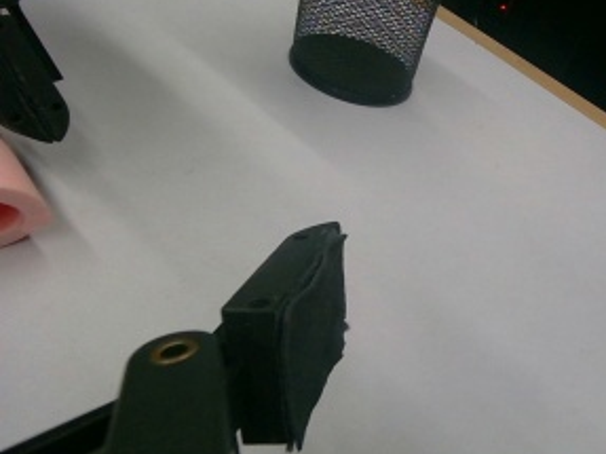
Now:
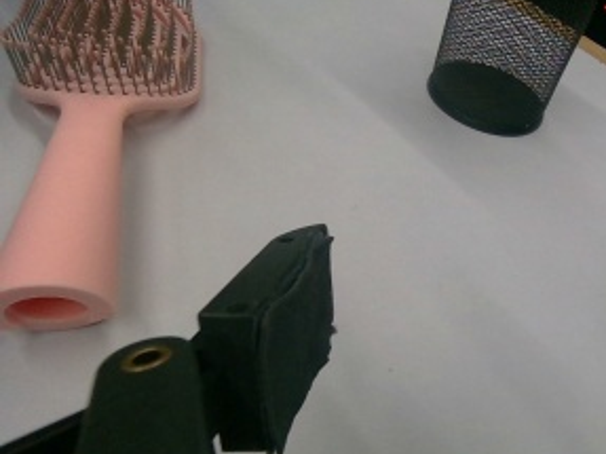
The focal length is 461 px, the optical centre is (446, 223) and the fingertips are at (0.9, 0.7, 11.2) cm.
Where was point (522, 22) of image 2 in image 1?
out of view
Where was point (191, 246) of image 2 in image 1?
out of view
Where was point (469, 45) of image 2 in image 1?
[329, 17]
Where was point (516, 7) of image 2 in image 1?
out of view
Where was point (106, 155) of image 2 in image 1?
out of view
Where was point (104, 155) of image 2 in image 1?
out of view
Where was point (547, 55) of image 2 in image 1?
[410, 28]
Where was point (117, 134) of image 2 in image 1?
out of view
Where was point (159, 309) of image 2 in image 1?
out of view
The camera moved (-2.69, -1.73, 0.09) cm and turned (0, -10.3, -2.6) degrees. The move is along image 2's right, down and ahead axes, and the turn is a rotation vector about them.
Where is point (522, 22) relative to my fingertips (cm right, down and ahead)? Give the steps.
Match in image 1: out of view, so can't triangulate
Depth ≈ 24.5 cm
Right of the camera = (x - centre x) * depth / focal length = (522 - 446) * 24.5 / 461 = 4.0 cm
Down from the camera = (y - centre y) * depth / focal length = (22 - 223) * 24.5 / 461 = -10.7 cm
Offset = (right, down, depth) - fingertips = (4.0, -10.7, 24.5) - (0.9, 0.7, 11.2) = (3.1, -11.4, 13.3) cm
Would the fingertips close on that exact spot? no
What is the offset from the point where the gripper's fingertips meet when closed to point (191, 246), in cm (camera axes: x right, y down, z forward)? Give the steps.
Match in image 1: out of view, so can't triangulate
Depth ≈ 17.7 cm
Right of the camera = (x - centre x) * depth / focal length = (191 - 446) * 17.7 / 461 = -9.8 cm
Down from the camera = (y - centre y) * depth / focal length = (246 - 223) * 17.7 / 461 = 0.9 cm
Offset = (right, down, depth) - fingertips = (-9.8, 0.9, 17.7) - (0.9, 0.7, 11.2) = (-10.7, 0.2, 6.5) cm
Would the fingertips close on that exact spot? no
